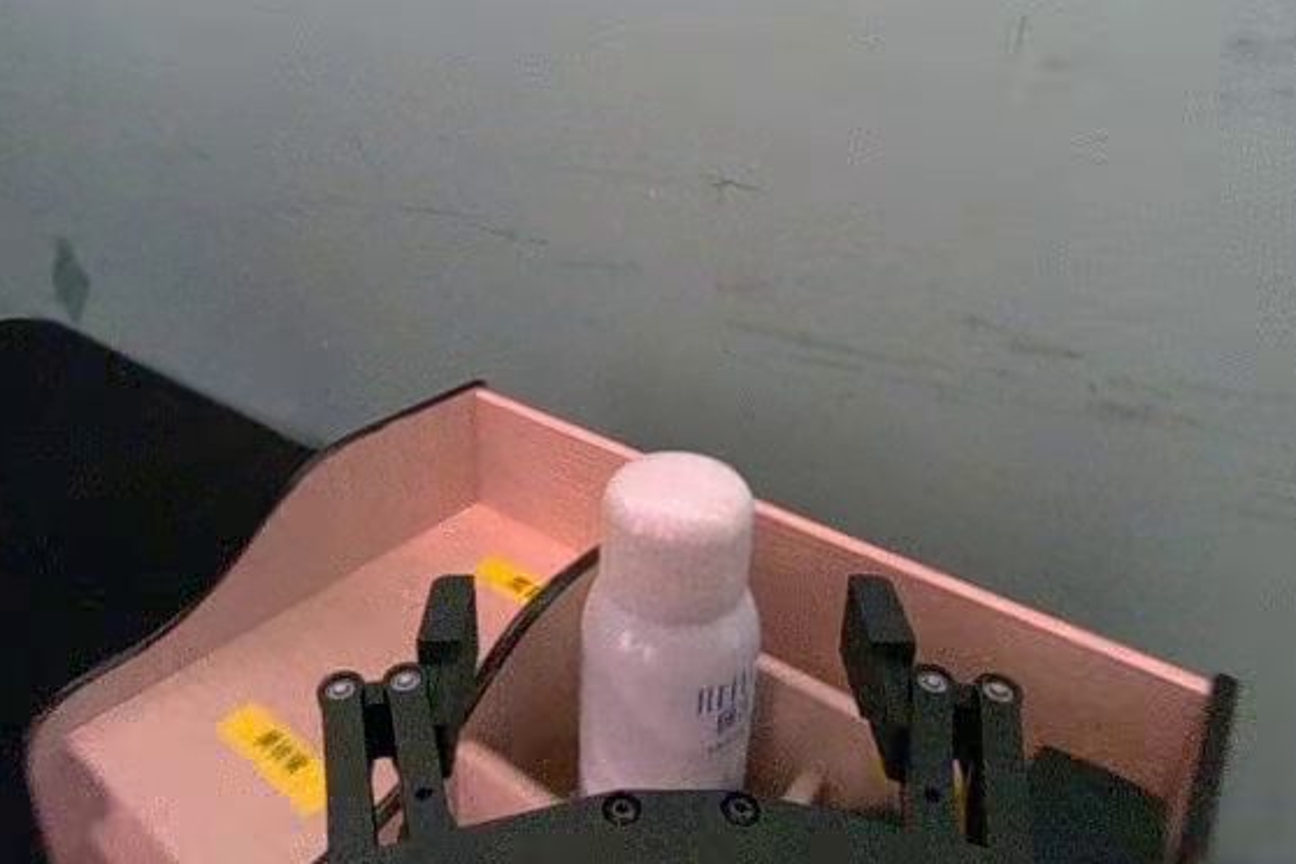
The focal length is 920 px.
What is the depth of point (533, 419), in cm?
36.3
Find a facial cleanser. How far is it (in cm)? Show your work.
Pixel: (667, 651)
Endpoints: (581, 623), (758, 623)
Size in the image = 758 - 581 = 177 px
Real size: about 4.3 cm
Distance = focal length * real size / size in the image = 920 * 4.3 / 177 = 22.4 cm
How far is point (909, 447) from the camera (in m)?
0.363
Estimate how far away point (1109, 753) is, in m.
0.248
